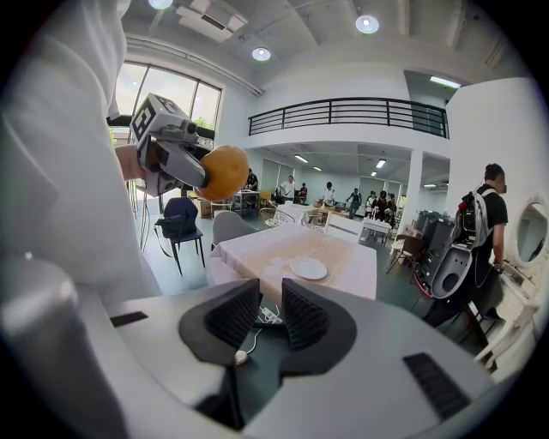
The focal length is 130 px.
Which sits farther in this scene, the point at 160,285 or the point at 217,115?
the point at 217,115

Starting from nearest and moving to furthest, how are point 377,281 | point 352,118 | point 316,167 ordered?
1. point 377,281
2. point 352,118
3. point 316,167

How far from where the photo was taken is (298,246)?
68.5 centimetres

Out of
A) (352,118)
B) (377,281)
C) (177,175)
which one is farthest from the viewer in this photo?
(352,118)

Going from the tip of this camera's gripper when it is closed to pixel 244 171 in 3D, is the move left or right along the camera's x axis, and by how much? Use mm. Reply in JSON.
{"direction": "left", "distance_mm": 32}

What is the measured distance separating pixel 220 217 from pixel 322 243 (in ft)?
2.642

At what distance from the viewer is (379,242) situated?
2.712 metres

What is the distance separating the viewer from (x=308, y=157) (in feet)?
15.027

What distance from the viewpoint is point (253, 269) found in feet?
1.498

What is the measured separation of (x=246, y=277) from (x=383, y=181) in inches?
246.67

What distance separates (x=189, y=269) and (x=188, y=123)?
158.1cm

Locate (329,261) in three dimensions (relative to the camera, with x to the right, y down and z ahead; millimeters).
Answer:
(262, 206, 569)

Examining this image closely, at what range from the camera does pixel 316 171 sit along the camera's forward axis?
515.0 centimetres

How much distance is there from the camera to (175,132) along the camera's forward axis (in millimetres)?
144

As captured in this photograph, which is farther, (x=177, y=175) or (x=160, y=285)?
(x=160, y=285)

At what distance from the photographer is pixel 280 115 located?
10.887 feet

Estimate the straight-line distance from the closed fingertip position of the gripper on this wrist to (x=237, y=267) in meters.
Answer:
0.443

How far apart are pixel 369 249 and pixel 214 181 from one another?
896 millimetres

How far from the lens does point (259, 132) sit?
3873mm

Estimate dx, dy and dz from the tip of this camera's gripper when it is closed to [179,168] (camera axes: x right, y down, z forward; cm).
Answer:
(-10.3, -11.1, 2.0)

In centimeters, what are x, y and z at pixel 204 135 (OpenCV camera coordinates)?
(-209.5, -248.7, 323.5)

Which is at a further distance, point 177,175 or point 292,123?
point 292,123

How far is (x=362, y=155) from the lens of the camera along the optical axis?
3127 millimetres

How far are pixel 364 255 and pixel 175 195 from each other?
4155mm

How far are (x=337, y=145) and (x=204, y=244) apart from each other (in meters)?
3.903

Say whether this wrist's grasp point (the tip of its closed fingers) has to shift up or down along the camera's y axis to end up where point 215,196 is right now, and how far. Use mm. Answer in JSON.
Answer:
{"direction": "up", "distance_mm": 80}

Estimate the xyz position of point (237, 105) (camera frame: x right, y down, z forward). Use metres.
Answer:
(-1.228, -3.702, 3.415)
